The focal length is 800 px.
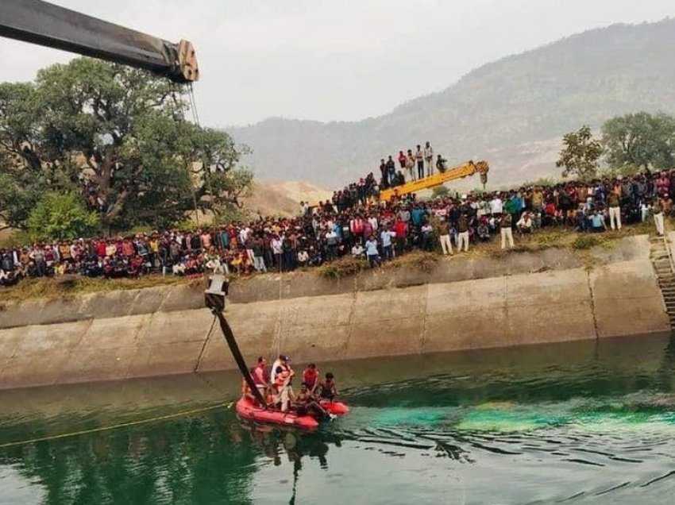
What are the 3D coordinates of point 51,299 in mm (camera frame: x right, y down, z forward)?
(-13824, 2282, 38719)

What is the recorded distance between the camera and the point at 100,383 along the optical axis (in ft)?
112

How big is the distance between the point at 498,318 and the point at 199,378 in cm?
1219

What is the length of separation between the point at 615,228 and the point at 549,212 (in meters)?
2.73

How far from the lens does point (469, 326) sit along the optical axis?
31.4 metres

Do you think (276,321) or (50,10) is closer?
(50,10)

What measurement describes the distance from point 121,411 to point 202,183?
31209mm

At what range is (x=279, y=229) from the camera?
36.9 m

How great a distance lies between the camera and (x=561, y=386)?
2344 cm

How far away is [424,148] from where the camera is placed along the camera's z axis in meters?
38.5

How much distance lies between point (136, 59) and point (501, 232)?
21.8 meters

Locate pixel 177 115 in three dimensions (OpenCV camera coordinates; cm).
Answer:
(-1015, -869, 5088)

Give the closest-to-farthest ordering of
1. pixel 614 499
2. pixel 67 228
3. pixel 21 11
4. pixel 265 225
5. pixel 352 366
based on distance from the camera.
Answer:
pixel 21 11 → pixel 614 499 → pixel 352 366 → pixel 265 225 → pixel 67 228

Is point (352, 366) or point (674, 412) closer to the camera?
point (674, 412)

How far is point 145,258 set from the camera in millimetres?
38656

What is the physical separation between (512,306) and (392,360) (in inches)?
204

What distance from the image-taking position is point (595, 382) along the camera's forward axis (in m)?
23.4

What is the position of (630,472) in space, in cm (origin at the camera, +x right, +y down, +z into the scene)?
(584, 438, 1595)

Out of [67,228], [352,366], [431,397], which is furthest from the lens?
[67,228]

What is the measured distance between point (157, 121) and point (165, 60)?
116 feet

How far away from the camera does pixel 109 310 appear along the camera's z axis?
124 feet

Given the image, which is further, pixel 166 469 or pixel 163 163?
pixel 163 163

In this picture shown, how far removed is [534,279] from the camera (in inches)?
1266
